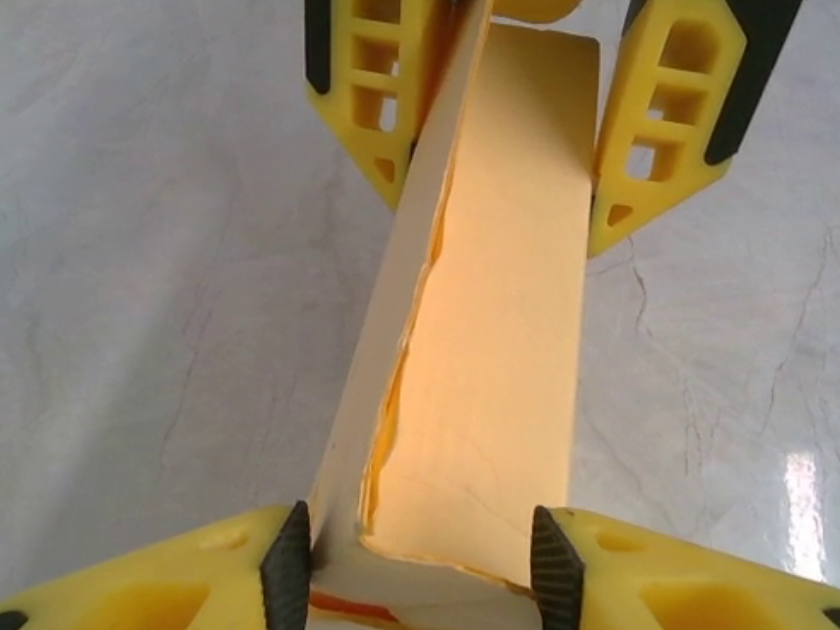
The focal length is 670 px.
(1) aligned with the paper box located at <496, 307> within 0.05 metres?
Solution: Yes.
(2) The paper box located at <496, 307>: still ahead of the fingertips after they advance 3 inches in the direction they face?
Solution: No.
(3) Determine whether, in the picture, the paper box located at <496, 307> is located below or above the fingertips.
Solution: Above.
